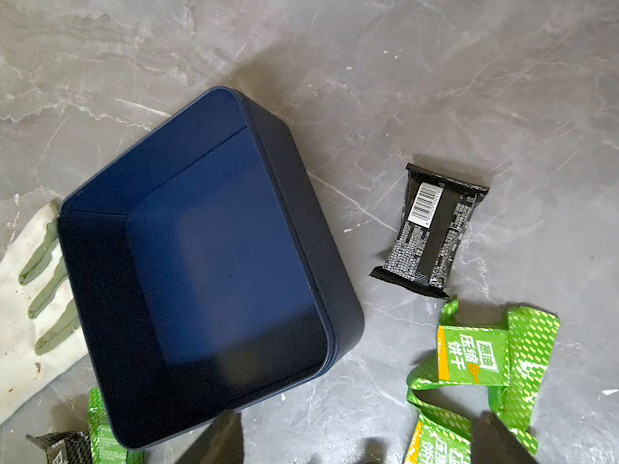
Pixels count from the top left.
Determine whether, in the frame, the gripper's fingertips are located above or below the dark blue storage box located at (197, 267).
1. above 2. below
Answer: 2
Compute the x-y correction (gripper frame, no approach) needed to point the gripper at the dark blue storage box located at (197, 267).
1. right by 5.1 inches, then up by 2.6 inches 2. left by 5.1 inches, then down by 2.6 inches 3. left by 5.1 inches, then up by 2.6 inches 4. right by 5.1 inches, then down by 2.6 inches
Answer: 2
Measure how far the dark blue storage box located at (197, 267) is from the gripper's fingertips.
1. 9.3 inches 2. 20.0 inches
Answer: 1
